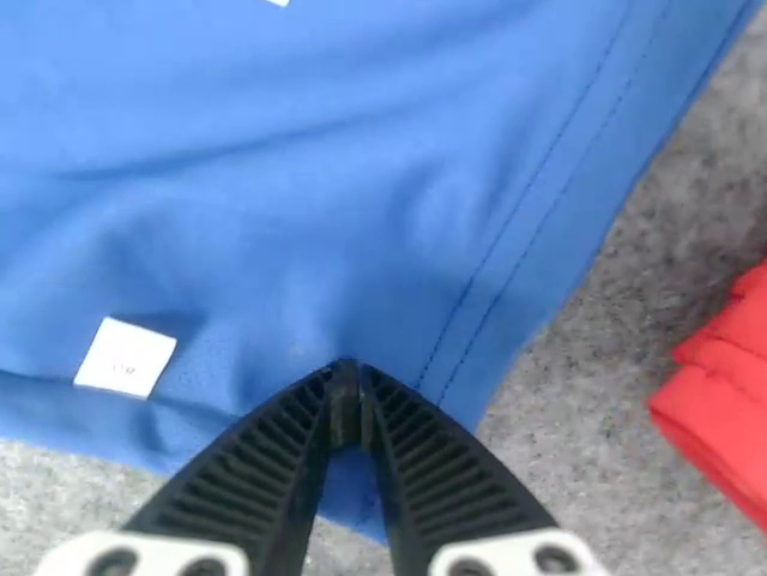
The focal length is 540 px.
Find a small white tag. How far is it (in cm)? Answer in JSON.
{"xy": [124, 357], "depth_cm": 12.2}
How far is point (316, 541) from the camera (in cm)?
14.6
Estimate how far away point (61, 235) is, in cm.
11.2
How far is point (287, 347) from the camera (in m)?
0.12
